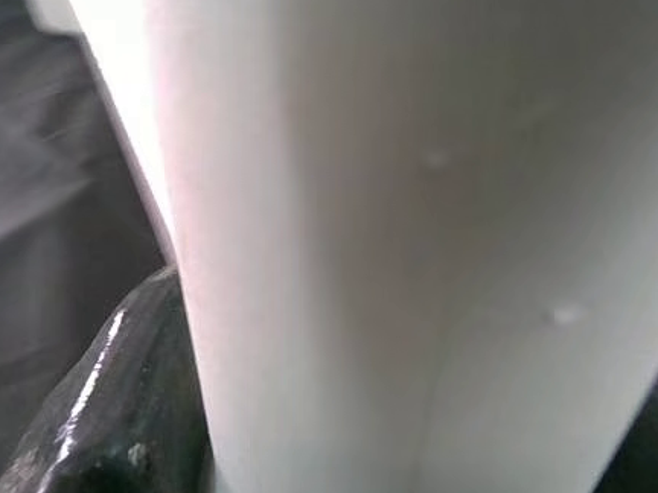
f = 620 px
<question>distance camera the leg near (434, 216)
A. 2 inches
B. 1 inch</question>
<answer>A. 2 inches</answer>
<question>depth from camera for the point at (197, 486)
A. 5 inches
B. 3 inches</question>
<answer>B. 3 inches</answer>
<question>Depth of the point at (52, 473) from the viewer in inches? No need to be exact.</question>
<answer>2 inches</answer>
